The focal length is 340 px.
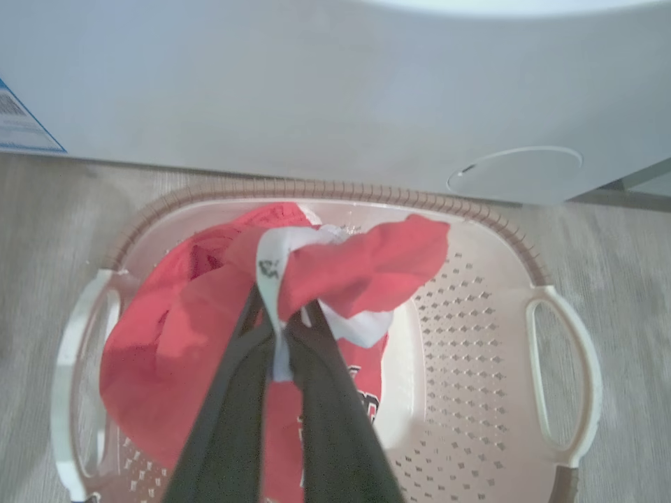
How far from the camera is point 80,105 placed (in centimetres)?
22.8

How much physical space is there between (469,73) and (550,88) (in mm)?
57

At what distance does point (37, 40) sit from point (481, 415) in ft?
1.30

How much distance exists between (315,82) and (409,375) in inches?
11.18

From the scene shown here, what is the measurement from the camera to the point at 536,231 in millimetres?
468

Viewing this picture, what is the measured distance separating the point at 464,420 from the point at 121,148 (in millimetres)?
384

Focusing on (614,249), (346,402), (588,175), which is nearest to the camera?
(346,402)

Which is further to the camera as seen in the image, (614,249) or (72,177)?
(614,249)

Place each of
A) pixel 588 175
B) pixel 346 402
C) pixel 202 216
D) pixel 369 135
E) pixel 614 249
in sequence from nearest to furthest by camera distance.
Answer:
pixel 346 402 < pixel 202 216 < pixel 369 135 < pixel 588 175 < pixel 614 249

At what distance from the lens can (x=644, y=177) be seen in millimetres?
378

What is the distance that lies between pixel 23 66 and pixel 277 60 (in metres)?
0.16

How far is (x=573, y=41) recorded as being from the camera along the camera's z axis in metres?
0.19

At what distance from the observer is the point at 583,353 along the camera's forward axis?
0.747ft

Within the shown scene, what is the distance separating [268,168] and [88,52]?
6.95 inches

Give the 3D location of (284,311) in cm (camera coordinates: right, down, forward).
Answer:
(-1.3, 1.5, 8.8)

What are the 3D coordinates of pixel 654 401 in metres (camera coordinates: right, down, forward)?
(0.397, 0.187, 0.462)

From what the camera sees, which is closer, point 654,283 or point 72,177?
point 72,177

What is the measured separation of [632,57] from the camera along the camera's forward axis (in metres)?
0.20

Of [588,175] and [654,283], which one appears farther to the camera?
[654,283]

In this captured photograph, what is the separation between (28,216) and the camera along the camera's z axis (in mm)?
306

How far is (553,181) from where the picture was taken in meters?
0.37

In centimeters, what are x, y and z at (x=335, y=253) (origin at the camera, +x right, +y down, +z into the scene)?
(0.0, 0.1, 9.7)

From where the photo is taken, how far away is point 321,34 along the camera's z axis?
0.582 ft
